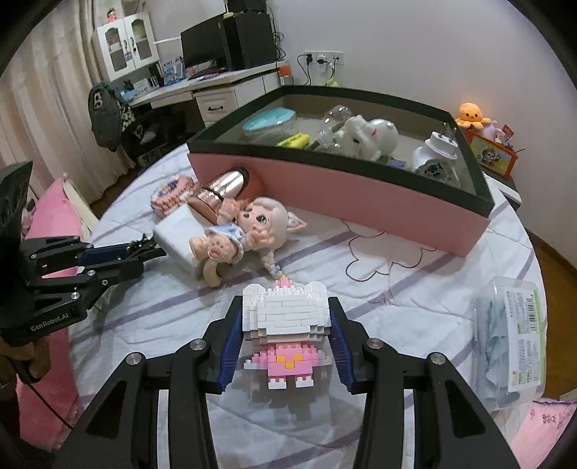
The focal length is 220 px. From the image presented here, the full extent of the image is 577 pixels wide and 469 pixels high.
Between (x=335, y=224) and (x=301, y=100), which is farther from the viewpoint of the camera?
(x=301, y=100)

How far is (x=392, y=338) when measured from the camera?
0.118 m

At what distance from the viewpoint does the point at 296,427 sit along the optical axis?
93 millimetres

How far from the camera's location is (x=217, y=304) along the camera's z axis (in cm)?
14.8

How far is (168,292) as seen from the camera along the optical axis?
0.156 m

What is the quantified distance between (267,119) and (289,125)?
0.099ft

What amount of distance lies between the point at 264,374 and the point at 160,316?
0.292 ft

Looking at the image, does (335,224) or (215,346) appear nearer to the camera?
(215,346)

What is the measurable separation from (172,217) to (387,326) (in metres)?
0.176

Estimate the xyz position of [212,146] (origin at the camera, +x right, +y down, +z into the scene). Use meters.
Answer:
(-0.067, -0.095, 0.187)

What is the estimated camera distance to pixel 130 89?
1.398m

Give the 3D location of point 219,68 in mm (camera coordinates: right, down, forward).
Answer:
(-431, -1195, 1082)

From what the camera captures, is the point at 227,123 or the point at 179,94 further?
the point at 179,94

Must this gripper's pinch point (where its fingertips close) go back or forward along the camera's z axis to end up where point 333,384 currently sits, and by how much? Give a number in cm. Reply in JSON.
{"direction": "back", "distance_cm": 2.2}

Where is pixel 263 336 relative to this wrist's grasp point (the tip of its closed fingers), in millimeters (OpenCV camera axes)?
(-11, 4, -34)

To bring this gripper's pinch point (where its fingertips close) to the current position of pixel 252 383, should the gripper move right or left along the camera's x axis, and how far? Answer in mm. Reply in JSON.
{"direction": "left", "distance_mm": 19}

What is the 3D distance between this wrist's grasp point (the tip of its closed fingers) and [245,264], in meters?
0.054

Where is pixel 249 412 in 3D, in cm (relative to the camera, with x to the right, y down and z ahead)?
(-2.0, 9.5, 10.1)

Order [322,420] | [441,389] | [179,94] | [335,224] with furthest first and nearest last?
1. [179,94]
2. [335,224]
3. [322,420]
4. [441,389]

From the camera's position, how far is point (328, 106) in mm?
310

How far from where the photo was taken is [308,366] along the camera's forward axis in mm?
91

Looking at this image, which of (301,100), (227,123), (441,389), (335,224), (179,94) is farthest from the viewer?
(179,94)

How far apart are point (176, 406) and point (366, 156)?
23.7 centimetres

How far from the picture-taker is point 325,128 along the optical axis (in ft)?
0.779

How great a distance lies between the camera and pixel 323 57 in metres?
0.954

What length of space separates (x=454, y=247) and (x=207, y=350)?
186 millimetres

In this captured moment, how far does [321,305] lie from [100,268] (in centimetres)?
16.2
